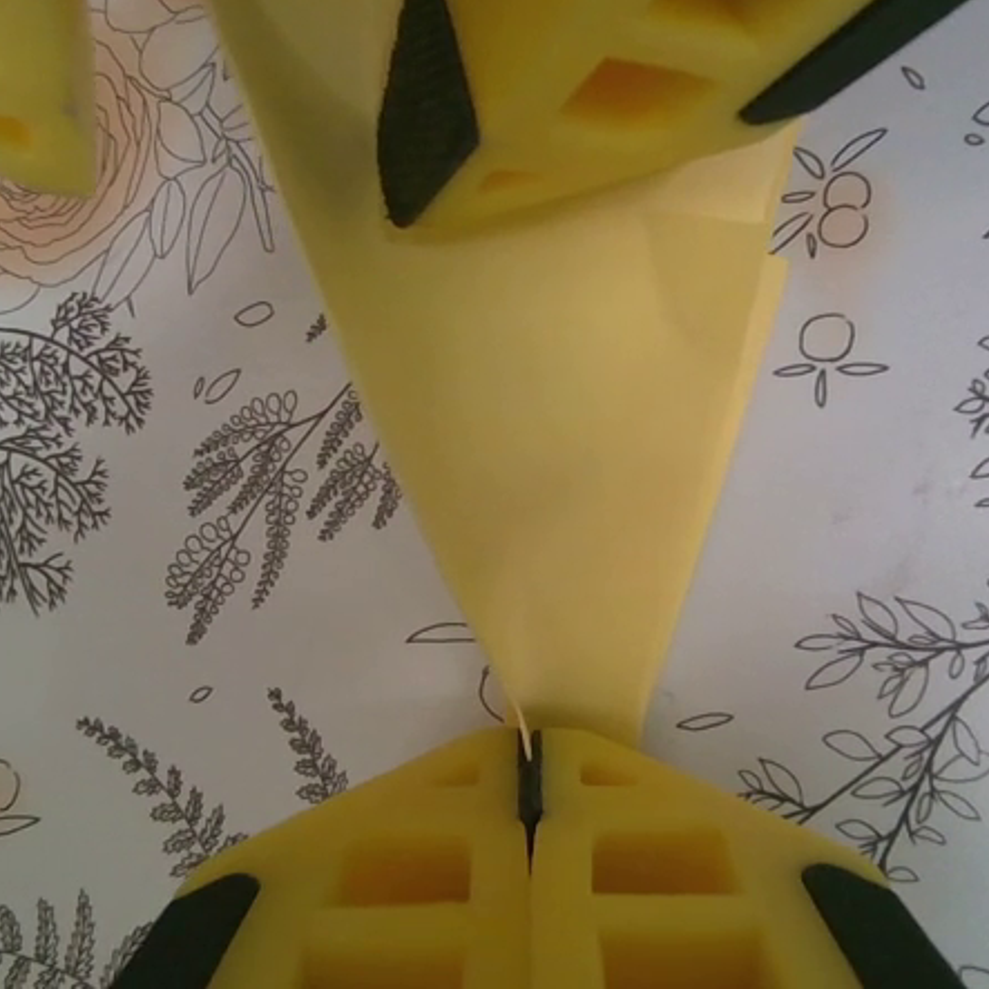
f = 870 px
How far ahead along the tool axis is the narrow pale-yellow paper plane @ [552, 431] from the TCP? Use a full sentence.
The remaining forward travel before the fingers are even with the narrow pale-yellow paper plane @ [552, 431] is 0.021 meters.

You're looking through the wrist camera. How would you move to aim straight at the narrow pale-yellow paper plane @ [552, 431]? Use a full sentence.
Lining the jaws up with the narrow pale-yellow paper plane @ [552, 431] requires a translation of 0.002 meters right and 0.031 meters up.

